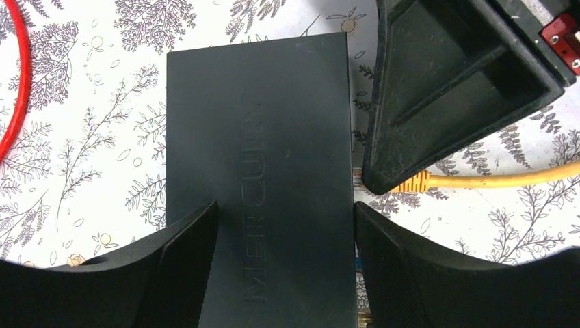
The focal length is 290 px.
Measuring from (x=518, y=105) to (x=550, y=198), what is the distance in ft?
0.254

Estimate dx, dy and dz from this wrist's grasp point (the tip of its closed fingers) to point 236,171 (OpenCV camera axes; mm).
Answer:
(-26, -16, 2)

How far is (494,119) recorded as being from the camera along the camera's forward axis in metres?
0.110

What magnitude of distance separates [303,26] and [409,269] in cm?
15.0

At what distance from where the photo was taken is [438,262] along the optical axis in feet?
0.229

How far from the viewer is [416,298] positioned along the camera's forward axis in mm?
74

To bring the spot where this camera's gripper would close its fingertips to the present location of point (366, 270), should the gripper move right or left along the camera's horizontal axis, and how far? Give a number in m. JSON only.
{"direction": "right", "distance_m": 0.033}

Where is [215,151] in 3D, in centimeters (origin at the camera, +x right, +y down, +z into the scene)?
(-4.0, -0.8, 15.4)

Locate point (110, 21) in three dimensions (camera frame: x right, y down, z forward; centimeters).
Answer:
(-12.5, -10.1, 20.1)

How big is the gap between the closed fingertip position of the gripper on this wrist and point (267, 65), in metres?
0.072

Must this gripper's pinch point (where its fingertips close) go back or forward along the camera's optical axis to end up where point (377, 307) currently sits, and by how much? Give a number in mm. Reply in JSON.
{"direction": "back", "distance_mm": 43}

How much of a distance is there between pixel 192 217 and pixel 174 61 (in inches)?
3.73

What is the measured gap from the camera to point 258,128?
0.495 ft

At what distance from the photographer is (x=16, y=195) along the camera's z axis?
0.206 metres

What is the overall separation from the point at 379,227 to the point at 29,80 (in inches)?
10.08

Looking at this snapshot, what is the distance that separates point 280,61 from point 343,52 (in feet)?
0.106

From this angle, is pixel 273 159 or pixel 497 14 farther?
pixel 273 159

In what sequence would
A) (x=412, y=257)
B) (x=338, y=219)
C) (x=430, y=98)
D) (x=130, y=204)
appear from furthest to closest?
(x=130, y=204) → (x=338, y=219) → (x=430, y=98) → (x=412, y=257)

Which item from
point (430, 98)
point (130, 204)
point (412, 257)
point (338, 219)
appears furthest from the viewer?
point (130, 204)

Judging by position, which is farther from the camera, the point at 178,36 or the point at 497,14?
the point at 178,36

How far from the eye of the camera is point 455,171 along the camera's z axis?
0.157 m

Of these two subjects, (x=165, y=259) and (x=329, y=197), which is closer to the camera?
(x=165, y=259)

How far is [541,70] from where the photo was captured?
0.094 m

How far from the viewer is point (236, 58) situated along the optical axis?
0.509ft

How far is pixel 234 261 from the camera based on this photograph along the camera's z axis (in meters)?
0.148

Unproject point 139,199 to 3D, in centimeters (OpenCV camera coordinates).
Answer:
(-9.8, 2.1, 18.9)

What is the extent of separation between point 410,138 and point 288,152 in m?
0.057
